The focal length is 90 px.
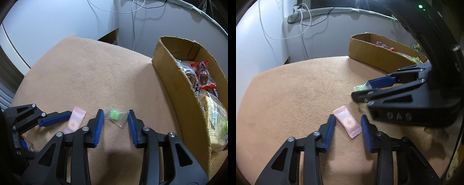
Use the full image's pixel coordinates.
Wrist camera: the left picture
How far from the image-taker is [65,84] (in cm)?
15.9

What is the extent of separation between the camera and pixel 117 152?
0.319ft

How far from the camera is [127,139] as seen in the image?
0.106 meters

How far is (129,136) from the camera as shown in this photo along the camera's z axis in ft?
0.353

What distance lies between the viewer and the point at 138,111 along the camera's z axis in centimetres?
12.4

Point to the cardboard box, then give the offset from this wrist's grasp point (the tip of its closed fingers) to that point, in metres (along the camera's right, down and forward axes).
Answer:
(178,91), offset (0.084, -0.035, -0.034)

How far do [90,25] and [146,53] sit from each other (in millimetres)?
441

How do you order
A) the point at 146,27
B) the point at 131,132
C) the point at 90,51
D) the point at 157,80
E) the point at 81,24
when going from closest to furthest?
the point at 131,132, the point at 157,80, the point at 90,51, the point at 81,24, the point at 146,27

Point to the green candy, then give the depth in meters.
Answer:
(114, 115), 0.122 meters

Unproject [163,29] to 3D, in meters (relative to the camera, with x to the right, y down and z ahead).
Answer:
(0.285, -0.356, 0.368)

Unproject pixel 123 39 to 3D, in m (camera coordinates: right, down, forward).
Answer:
(0.068, -0.406, 0.625)

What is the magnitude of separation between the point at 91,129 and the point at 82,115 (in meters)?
0.054

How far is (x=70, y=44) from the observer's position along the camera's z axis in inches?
9.46

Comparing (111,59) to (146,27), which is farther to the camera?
(146,27)

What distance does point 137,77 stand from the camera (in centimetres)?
15.2

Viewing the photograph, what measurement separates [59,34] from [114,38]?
19.08 inches

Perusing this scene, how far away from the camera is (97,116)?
10.2cm

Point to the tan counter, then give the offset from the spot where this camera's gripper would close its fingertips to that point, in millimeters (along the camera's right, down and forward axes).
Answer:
[99, 74], offset (-29, -66, 33)

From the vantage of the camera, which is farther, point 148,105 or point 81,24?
point 81,24

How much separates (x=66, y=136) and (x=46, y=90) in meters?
0.147
